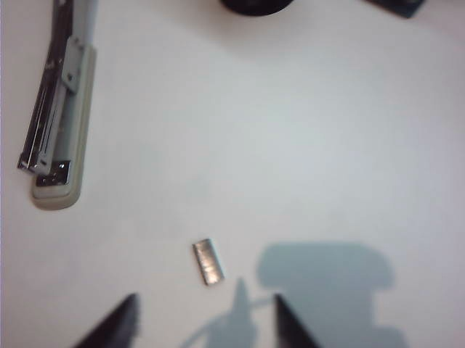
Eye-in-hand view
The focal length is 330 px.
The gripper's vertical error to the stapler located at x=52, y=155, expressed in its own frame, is 0.04m down.
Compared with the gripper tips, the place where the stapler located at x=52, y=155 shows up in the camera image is higher.
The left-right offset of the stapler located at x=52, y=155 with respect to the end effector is 0.14m left.
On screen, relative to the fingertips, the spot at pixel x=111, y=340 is lower.
